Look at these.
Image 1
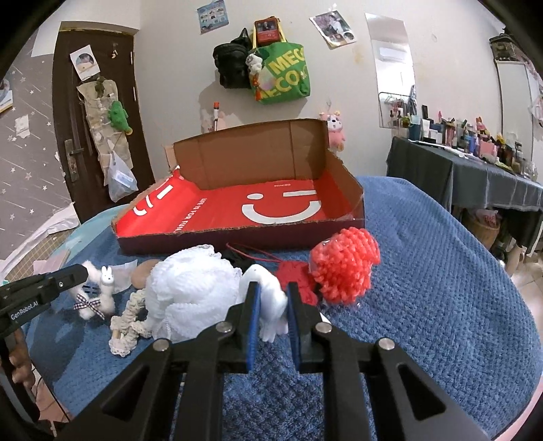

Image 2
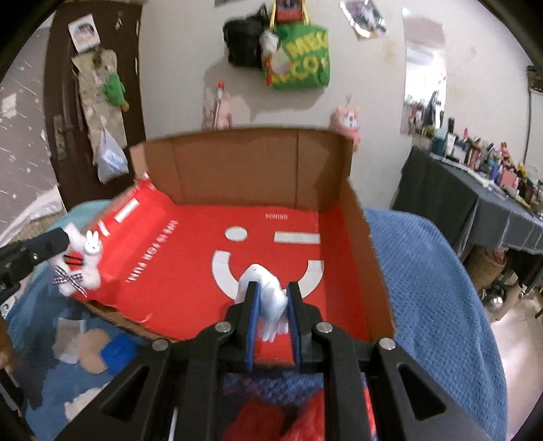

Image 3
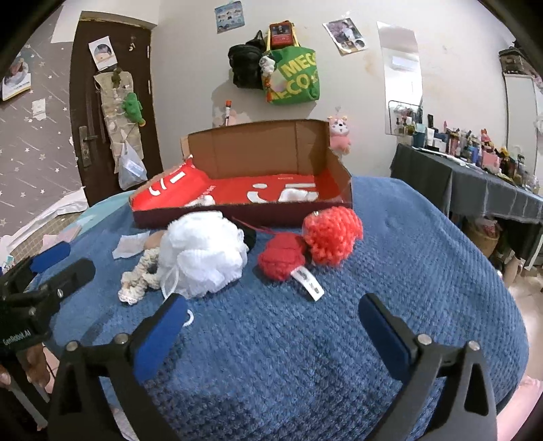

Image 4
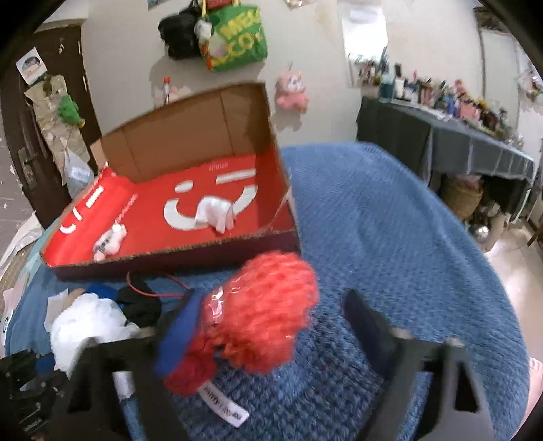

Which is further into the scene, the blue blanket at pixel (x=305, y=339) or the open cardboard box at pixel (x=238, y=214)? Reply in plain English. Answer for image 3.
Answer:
The open cardboard box lies farther out.
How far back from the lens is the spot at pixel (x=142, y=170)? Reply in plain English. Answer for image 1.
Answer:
It's about 134.7 cm away.
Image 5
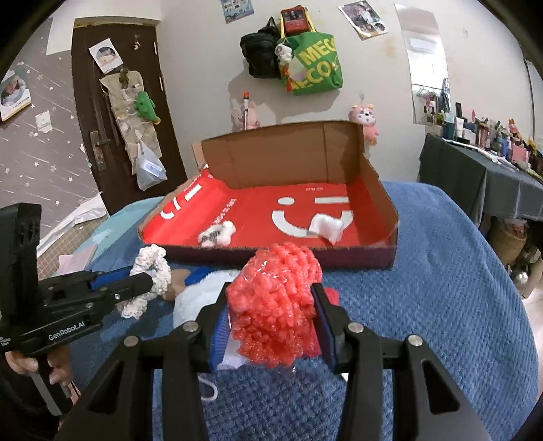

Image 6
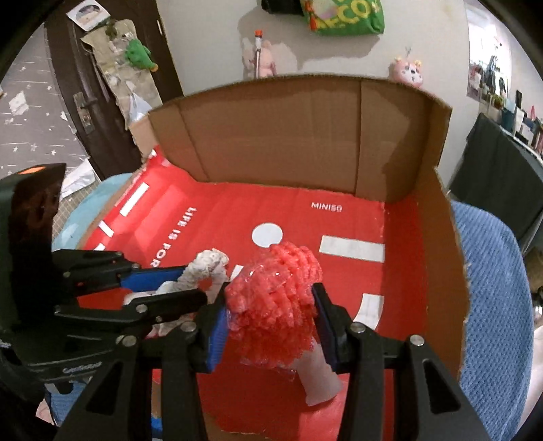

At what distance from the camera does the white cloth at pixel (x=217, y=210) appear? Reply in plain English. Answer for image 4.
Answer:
Its depth is about 20.5 cm.
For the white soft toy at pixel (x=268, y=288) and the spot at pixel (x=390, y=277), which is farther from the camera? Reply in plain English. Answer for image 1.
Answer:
The more distant is the spot at pixel (x=390, y=277).
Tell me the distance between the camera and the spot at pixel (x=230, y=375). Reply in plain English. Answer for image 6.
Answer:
About 13.2 cm from the camera.
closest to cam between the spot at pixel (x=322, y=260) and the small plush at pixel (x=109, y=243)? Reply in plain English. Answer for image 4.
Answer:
Going with the spot at pixel (x=322, y=260).
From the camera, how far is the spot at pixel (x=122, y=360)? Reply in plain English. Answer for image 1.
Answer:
Estimated at 13.0 cm.
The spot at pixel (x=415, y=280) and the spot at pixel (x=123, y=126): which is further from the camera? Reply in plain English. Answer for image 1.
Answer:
My answer is the spot at pixel (x=123, y=126).
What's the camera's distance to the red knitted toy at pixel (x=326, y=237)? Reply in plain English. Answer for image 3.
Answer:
Around 19.0 cm.
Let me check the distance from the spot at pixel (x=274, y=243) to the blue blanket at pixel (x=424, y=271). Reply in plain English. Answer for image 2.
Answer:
Roughly 21.7 cm.
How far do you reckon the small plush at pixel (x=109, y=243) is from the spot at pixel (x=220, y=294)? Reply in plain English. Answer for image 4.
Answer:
roughly 20.9 cm
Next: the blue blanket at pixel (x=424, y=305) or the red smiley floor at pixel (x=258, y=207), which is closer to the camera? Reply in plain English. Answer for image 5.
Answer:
The blue blanket, it seems.
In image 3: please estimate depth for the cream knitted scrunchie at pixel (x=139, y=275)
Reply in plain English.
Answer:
I'd say 18.9 cm.
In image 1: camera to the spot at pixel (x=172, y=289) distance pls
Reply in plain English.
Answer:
Around 13.0 cm.
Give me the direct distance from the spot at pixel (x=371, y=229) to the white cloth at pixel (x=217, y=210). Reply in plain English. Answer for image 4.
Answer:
The distance is about 15.6 cm.
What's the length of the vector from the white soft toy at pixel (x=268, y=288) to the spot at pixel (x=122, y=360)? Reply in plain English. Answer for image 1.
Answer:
About 16.4 cm apart.
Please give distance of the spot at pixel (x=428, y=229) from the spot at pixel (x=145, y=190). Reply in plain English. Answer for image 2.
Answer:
That's roughly 53.1 cm.
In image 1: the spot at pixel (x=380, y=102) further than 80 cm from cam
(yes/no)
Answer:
Yes.
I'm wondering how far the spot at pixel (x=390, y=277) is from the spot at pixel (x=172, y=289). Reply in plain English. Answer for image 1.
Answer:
Roughly 19.8 cm.
